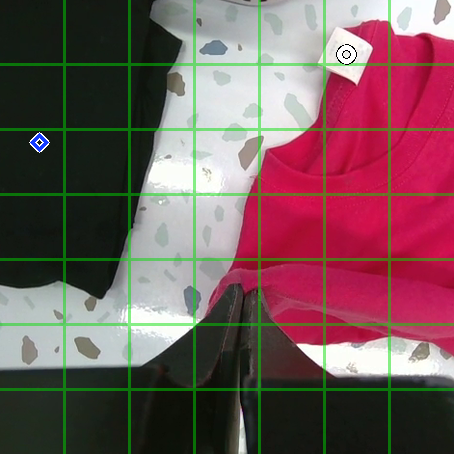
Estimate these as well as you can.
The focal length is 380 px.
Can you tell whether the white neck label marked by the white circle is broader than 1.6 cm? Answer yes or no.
yes

